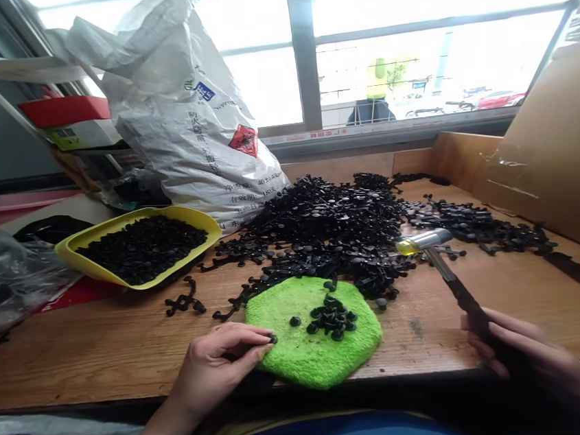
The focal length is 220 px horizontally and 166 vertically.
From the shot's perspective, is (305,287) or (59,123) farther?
(59,123)

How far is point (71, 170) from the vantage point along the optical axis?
643 millimetres

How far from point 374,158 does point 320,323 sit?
2.704ft

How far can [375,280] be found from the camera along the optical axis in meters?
0.344

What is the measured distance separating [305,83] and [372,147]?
0.353 m

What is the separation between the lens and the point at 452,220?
1.604ft

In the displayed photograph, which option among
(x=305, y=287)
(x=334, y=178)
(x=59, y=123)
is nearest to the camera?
(x=305, y=287)

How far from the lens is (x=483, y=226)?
0.461 metres

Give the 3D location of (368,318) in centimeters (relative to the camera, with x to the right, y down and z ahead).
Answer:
(10.8, 18.4, 28.0)

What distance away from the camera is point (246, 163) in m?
0.556

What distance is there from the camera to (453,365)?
0.234 metres

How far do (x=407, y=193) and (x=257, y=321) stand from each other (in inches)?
26.60

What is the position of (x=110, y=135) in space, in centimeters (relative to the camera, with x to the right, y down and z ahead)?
(-44.2, -26.8, 56.7)

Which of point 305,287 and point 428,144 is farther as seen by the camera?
point 428,144

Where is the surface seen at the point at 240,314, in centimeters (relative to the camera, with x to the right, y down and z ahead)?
(-8.3, 21.9, 35.1)

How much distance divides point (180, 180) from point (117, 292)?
0.351 metres

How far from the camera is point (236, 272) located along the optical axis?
0.455 metres

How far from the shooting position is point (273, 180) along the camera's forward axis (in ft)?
2.038

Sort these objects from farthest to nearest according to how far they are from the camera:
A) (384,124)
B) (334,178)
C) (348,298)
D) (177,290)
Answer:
(334,178)
(384,124)
(177,290)
(348,298)

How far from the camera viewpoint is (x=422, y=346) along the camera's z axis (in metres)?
0.259

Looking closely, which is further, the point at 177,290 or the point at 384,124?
the point at 384,124

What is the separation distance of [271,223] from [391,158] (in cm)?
64.0

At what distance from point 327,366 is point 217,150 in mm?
560
